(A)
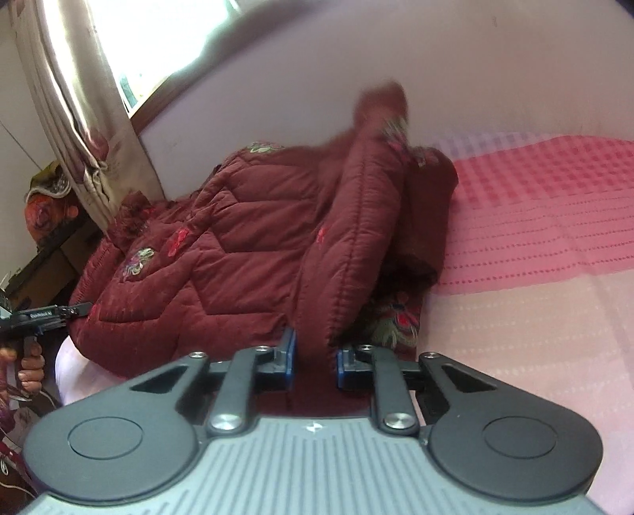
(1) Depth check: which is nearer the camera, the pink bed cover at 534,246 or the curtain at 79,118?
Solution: pink bed cover
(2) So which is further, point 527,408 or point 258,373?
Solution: point 258,373
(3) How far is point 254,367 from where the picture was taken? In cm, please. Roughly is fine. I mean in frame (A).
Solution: 9
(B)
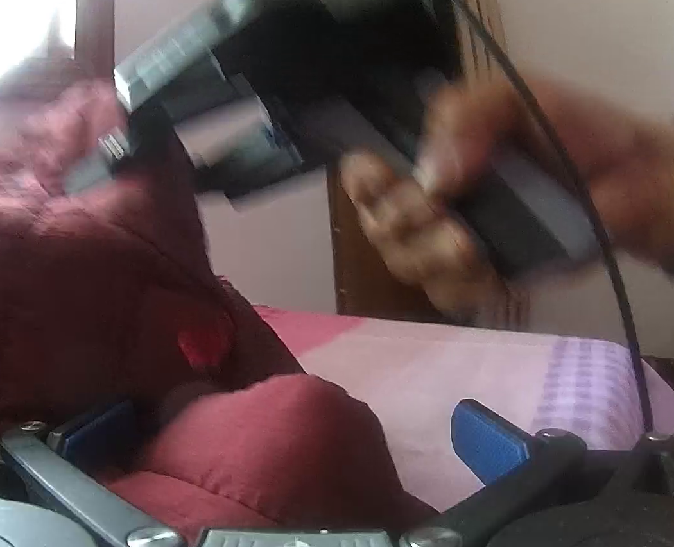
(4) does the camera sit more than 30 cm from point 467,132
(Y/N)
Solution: N.
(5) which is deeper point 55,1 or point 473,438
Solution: point 55,1
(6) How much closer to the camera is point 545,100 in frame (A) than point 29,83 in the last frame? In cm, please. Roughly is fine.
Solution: 21
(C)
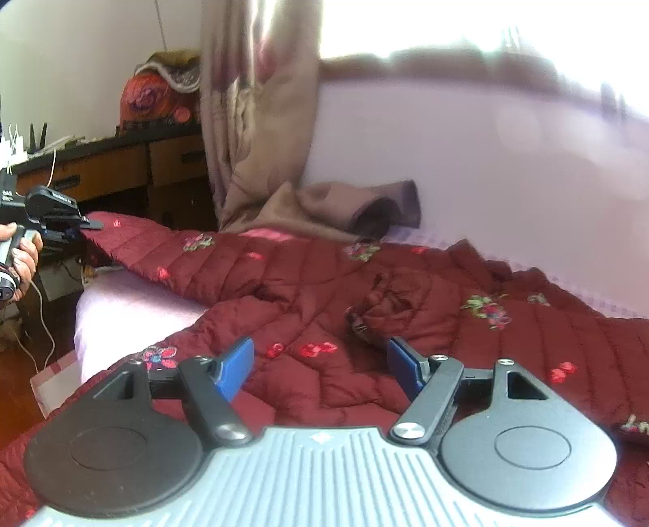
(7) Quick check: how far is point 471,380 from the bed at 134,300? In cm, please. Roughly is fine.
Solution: 40
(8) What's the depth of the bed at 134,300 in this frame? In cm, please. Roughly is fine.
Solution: 35
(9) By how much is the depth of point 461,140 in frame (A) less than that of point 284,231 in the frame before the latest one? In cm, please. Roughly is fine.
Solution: 54
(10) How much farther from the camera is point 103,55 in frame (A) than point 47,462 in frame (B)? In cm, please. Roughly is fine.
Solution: 50
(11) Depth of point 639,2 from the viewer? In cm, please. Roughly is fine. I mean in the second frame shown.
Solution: 125
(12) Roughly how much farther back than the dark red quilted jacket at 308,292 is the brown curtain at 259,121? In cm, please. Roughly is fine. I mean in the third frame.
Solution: 34
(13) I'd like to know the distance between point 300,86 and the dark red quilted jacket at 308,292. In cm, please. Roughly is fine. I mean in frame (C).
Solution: 58
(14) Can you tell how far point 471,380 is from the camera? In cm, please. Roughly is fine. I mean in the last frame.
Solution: 8
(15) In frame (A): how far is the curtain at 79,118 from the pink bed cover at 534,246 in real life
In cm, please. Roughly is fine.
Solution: 111
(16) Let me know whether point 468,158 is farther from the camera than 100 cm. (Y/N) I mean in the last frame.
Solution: N.
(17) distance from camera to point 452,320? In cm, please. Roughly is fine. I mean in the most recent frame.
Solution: 26
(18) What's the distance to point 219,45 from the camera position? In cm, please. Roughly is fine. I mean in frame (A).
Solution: 47
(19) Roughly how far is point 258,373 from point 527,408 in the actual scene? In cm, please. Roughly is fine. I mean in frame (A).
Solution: 8
